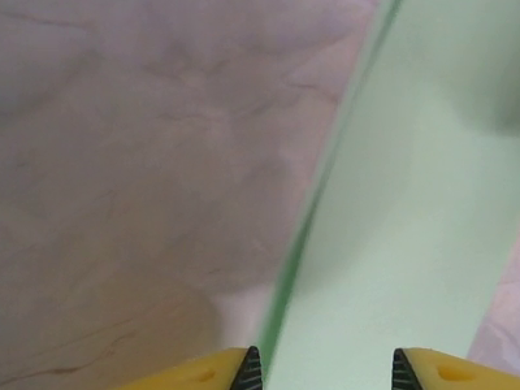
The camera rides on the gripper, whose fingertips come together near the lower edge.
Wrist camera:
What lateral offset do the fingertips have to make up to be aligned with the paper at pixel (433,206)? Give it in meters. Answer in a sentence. The left-right offset of the paper at pixel (433,206) with respect to the end effector is 0.027 meters right.
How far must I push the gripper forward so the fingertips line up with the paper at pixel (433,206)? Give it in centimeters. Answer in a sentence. Ignoring sideways offset, the paper at pixel (433,206) is ahead of the fingertips along the gripper's axis by 4.4 centimeters.
